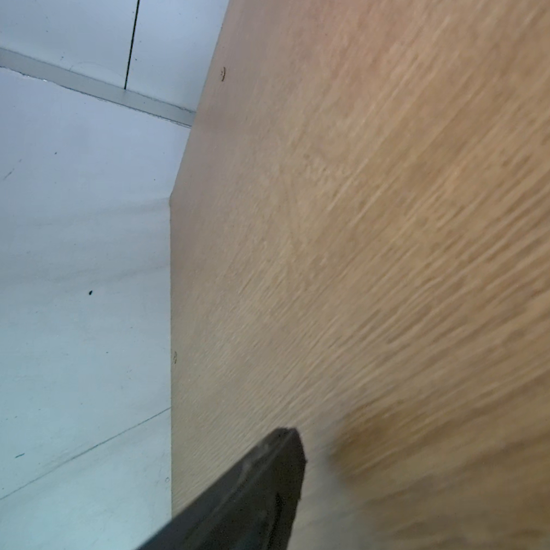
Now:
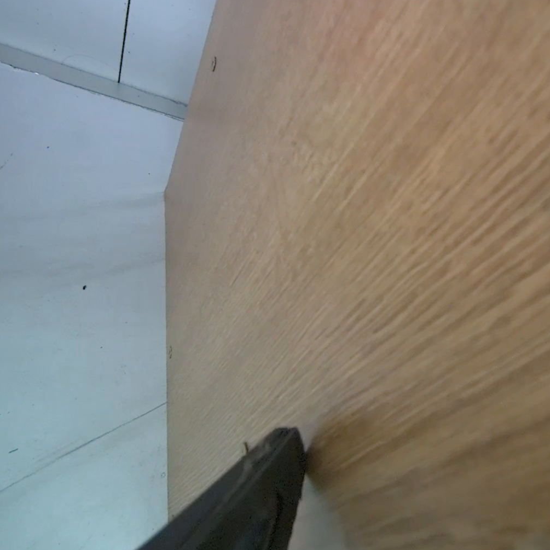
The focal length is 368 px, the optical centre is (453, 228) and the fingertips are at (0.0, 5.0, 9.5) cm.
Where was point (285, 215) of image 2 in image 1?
[297, 225]
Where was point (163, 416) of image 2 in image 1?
[168, 421]
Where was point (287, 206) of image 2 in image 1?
[299, 216]
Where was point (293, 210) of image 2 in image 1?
[305, 221]
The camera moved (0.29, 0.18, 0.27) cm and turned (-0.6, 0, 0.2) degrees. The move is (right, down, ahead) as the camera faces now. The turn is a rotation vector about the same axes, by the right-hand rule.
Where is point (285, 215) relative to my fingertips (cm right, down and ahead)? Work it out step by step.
Match in image 1: (297, 225)
Lens distortion: small
Without the rotation = (297, 225) rotated by (0.6, 0, -0.2) degrees = (297, 222)
Disparity in x = 297 - 285 = 12 px
Pixels from centre = 297 - 453 = -156 px
Depth = (focal length × move right - pixels from centre × move ahead) / disparity = (368 × 0.29 - (-156) × 0.27) / 12 = (106.72 - (-42.12)) / 12 = 148.84 / 12 = 12.4 cm
Right of the camera = (x - centre x) × depth / focal length = (285 - 453) × 12.4 / 368 = -5.7 cm
Down from the camera = (y - centre y) × depth / focal length = (215 - 228) × 12.4 / 368 = -0.4 cm
From the fingertips = (right, down, depth) - fingertips = (-5.7, -0.4, 12.4) - (0.0, 5.0, 9.5) = (-5.7, -5.4, 2.9) cm
Between the fingers? no
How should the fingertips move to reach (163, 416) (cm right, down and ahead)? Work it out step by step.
Match in image 1: (168, 421)
Lens distortion: small
Without the rotation = (168, 421) rotated by (0.6, 0, -0.2) degrees = (170, 417)
Disparity in x = 170 - 163 = 7 px, too small to triangulate
Depth ≈ 25.4 cm
Right of the camera ≈ -20.1 cm
Down from the camera ≈ 12.2 cm
From the fingertips = (right, down, depth) - fingertips = (-20.1, 12.2, 25.4) - (0.0, 5.0, 9.5) = (-20.1, 7.2, 15.9) cm
Between the fingers? no
